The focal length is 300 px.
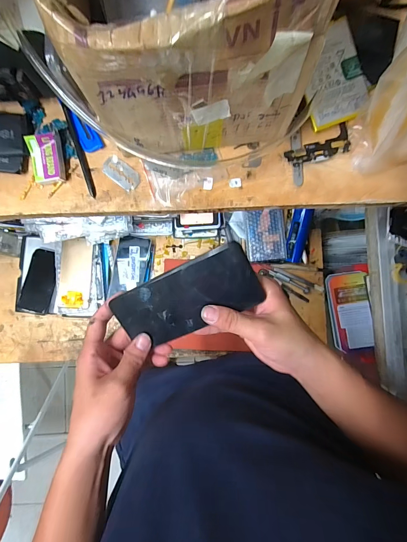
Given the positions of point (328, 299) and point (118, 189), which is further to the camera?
point (328, 299)

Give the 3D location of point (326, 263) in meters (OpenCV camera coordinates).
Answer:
(0.322, -0.019, 0.797)

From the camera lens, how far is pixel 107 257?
2.276 feet

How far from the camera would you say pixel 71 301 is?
2.226 feet

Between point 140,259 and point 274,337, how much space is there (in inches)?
17.81

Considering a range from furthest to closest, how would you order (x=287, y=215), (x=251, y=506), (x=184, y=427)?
1. (x=287, y=215)
2. (x=184, y=427)
3. (x=251, y=506)

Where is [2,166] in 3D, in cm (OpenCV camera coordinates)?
(-20.5, -10.7, 31.1)

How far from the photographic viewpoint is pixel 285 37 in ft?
0.567

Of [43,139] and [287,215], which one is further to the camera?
[287,215]

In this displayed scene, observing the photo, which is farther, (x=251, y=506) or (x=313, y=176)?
(x=313, y=176)

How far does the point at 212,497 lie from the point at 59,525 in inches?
6.70

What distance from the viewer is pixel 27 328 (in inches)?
27.78

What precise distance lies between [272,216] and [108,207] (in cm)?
43.0

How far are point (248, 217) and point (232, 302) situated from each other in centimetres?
38.4

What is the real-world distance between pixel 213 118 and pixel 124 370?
0.861 feet

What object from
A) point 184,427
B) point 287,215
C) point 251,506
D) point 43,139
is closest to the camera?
point 251,506

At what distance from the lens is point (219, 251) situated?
31.3 centimetres

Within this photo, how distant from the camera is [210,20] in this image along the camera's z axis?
0.156m

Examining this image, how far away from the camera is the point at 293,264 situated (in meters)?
0.682

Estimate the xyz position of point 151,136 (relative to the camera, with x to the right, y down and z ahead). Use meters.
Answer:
(-0.048, -0.123, 0.277)

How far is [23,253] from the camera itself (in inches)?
27.78

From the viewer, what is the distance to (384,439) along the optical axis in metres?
0.309

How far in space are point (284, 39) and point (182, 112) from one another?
0.095m
